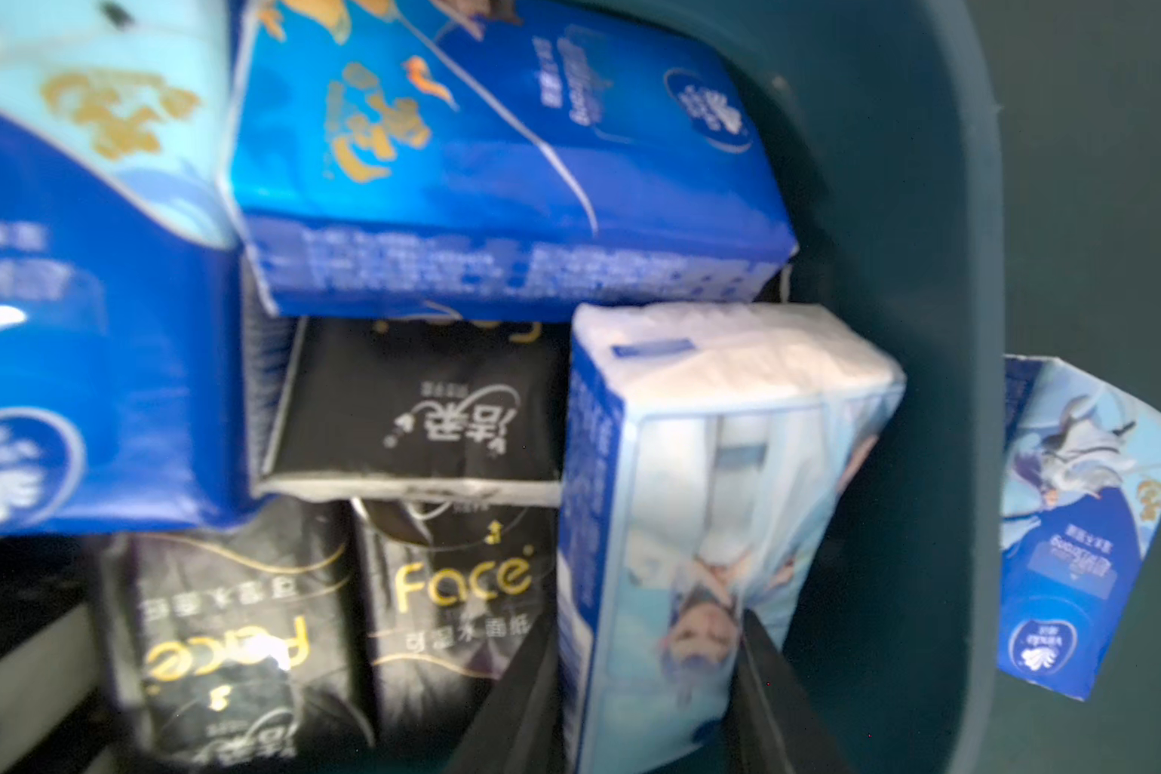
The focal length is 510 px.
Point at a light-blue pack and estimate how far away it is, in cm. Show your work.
Pixel: (500, 155)
Opposite edges: (234, 119), (755, 132)
Span in the image = sqrt((755 - 234)**2 + (132 - 119)**2) = 521 px
Real span ~ 7.8 cm
Distance from the camera = focal length * real span / span in the image = 510 * 7.8 / 521 = 7.6 cm
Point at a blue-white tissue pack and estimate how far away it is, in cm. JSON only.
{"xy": [732, 406], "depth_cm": 7.1}
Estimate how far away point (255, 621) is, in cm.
9.6
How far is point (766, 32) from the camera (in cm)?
9.1
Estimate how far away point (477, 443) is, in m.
0.082
